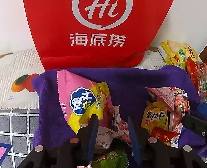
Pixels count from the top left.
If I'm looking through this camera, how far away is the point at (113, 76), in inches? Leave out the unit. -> 9.0
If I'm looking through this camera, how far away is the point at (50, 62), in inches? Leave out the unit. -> 8.6
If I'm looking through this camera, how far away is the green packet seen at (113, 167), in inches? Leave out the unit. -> 4.2
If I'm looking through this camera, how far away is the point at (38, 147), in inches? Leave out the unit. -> 2.6
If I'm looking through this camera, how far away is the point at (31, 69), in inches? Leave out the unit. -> 9.8
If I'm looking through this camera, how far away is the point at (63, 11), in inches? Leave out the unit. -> 5.3
